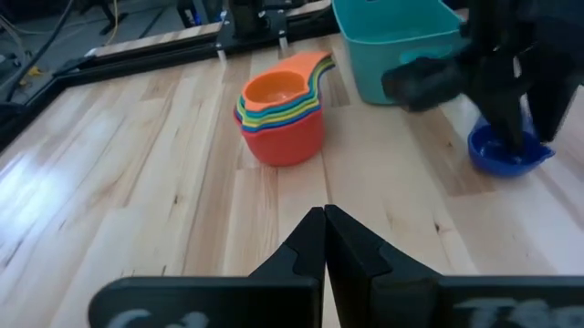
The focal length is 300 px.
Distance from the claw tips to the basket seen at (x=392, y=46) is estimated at 21.9 cm.
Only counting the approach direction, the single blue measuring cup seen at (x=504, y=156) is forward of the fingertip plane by 12.7 cm.
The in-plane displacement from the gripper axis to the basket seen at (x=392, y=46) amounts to 7.8 cm right and 6.8 cm up.
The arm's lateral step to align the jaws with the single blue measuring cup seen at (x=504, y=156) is 15.6 cm right.
